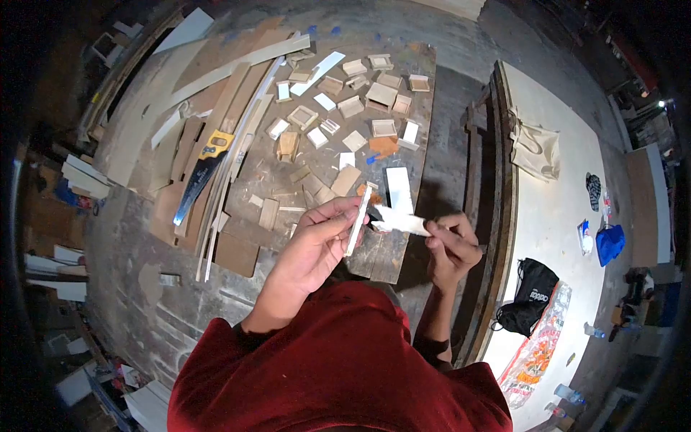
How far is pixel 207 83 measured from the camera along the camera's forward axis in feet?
2.358

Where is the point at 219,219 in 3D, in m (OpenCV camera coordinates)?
(-0.466, 0.016, 0.700)

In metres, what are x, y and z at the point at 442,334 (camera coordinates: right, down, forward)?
(0.168, 0.216, 0.337)

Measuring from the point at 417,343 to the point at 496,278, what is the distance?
0.595 m

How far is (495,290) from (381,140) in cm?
75.5

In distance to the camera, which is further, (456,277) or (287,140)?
(287,140)

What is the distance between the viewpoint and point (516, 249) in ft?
2.362

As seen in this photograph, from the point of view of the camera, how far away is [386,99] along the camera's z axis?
73.3 cm

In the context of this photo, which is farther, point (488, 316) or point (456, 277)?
point (488, 316)

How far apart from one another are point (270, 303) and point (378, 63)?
3.250 ft

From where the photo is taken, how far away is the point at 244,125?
740 mm

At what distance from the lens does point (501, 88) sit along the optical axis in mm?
892

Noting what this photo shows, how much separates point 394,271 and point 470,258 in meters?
0.475

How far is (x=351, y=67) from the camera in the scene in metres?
0.804

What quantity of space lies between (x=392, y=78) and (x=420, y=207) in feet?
2.849

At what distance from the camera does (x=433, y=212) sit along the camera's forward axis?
1416 millimetres

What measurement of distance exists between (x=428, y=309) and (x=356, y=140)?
0.612 meters

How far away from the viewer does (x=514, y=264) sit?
71.3cm

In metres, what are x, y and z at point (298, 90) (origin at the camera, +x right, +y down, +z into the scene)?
(-0.210, -0.506, 0.785)

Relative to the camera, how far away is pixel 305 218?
28.3cm
